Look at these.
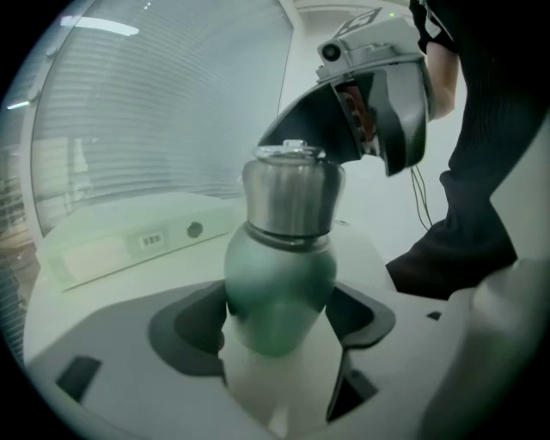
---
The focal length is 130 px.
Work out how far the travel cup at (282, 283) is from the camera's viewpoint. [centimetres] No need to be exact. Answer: ~5 centimetres
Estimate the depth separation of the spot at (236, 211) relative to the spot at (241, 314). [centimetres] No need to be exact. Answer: ~36 centimetres
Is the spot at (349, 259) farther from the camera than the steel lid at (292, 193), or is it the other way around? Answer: The spot at (349, 259)
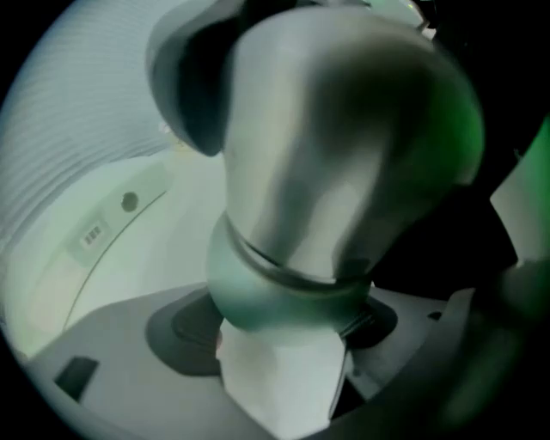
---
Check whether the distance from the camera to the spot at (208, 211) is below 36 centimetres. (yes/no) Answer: Yes
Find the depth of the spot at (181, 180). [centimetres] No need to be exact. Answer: ~24 centimetres
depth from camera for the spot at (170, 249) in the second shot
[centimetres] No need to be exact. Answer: ~12 centimetres
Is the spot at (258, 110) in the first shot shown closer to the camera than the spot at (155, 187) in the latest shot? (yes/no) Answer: No
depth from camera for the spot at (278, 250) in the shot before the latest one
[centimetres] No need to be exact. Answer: ~5 centimetres
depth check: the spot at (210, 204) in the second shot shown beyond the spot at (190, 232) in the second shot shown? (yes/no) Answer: Yes
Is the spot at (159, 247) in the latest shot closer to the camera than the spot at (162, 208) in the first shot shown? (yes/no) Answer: Yes
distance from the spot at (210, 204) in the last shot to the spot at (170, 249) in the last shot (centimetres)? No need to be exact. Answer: ~9 centimetres
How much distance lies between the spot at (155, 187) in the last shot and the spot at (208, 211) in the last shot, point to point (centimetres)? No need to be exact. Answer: ~11 centimetres
